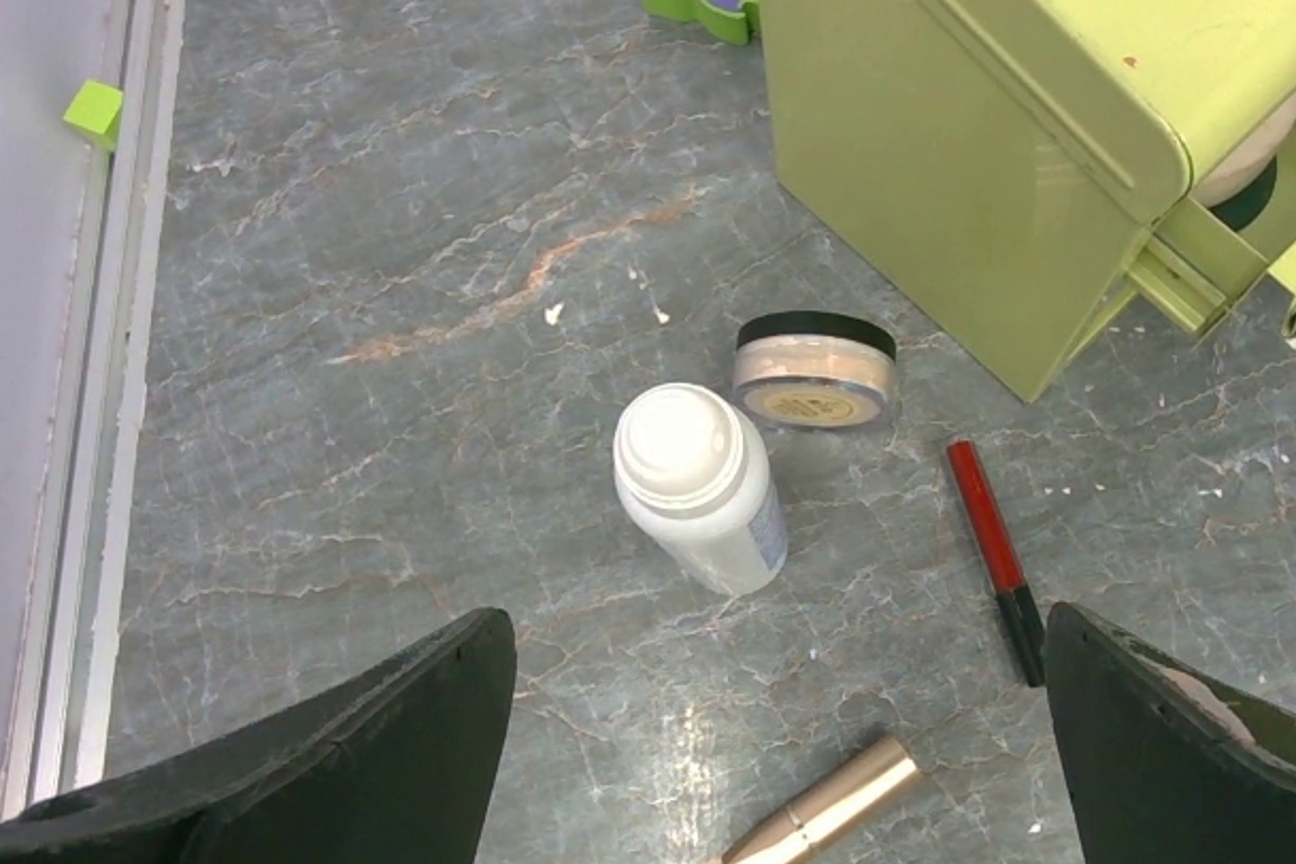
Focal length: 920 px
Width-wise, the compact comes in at 60 mm.
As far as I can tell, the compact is 326 mm from the camera.
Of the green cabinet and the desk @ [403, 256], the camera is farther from the desk.
